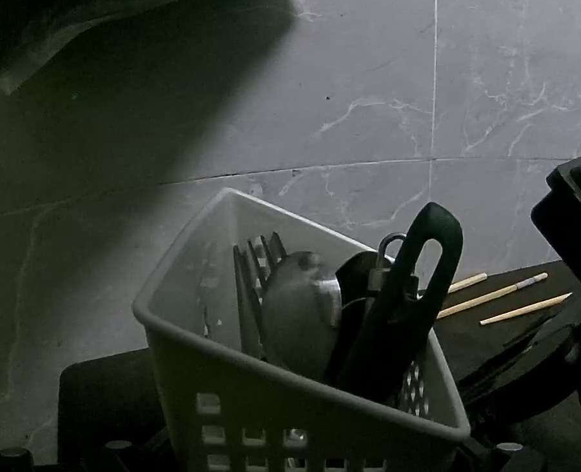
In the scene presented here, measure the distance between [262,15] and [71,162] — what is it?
0.19 m

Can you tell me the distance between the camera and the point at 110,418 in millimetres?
317

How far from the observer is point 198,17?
34.7 cm

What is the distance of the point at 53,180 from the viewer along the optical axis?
34.2 centimetres

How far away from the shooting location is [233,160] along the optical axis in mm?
395

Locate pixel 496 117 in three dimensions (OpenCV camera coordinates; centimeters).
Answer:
(22.2, -13.6, 48.4)

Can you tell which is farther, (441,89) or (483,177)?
(483,177)

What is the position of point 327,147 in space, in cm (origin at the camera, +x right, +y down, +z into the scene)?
(3.2, -7.9, 42.3)

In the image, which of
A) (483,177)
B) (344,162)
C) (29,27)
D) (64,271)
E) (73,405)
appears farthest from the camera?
(483,177)

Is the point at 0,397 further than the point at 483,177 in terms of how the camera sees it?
No

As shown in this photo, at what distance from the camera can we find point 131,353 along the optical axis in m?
0.40

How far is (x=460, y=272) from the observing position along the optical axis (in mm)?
527

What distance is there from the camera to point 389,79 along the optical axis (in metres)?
0.42

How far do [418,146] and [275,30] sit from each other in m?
0.18

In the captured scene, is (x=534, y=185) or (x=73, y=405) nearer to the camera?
(x=73, y=405)

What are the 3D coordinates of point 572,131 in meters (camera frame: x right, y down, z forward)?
(0.359, -0.147, 0.537)

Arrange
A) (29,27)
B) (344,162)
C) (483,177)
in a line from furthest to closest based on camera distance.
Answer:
1. (483,177)
2. (344,162)
3. (29,27)

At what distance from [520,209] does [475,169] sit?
0.319 ft

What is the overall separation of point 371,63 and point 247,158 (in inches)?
5.58

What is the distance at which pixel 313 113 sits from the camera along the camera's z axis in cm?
40.7

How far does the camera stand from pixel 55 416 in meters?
0.39

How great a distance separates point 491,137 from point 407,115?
11.7cm

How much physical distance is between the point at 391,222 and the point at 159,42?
0.27m
